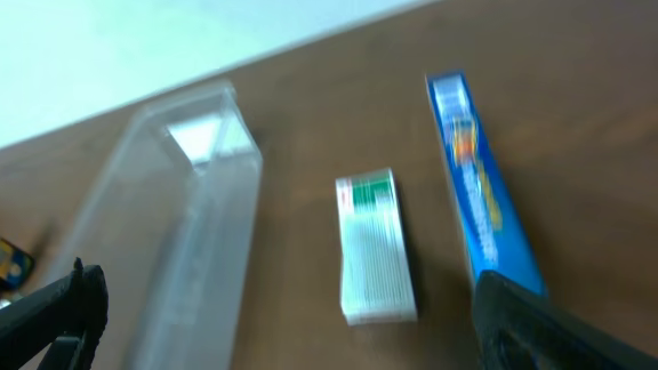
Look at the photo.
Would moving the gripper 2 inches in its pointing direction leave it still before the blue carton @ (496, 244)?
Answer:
yes
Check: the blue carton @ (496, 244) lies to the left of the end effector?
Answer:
no
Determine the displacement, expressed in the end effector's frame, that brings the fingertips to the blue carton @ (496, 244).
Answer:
4.0 inches to the right, 1.7 inches down and 3.1 inches forward
